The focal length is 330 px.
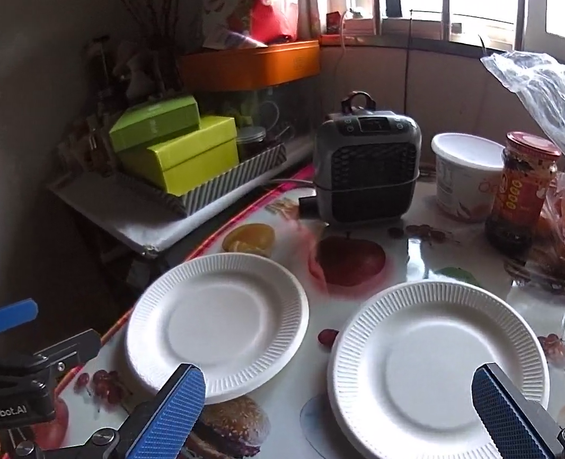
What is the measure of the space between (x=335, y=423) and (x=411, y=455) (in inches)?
2.33

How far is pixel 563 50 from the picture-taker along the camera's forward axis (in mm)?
368

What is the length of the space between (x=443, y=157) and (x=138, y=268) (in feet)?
2.317

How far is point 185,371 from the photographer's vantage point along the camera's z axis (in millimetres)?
99

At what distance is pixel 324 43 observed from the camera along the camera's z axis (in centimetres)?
62.2

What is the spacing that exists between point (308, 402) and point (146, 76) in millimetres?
899

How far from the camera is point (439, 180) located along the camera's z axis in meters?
0.388

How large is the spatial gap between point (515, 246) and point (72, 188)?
0.948m

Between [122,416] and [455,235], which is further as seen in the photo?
[455,235]

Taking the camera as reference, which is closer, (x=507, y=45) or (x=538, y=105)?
(x=538, y=105)

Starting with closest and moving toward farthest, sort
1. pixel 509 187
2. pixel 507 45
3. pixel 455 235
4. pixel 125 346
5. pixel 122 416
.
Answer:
pixel 122 416 < pixel 125 346 < pixel 509 187 < pixel 455 235 < pixel 507 45

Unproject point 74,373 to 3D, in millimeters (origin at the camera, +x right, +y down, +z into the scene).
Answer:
(-226, 137, 268)

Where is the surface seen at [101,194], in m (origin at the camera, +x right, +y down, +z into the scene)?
(-0.405, -0.088, 0.647)

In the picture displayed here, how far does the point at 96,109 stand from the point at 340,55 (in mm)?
702

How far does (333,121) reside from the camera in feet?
1.050

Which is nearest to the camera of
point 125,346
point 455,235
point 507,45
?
point 125,346

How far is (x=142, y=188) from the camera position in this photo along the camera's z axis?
559mm

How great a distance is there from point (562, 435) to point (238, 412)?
0.220 meters

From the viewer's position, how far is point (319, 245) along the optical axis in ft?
1.213

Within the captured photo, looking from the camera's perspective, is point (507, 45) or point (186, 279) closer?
point (186, 279)

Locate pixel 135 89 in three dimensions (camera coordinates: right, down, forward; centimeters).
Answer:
(-42.3, -40.1, 79.9)

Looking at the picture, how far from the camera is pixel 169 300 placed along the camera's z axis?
316 mm

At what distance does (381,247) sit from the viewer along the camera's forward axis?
1.152ft
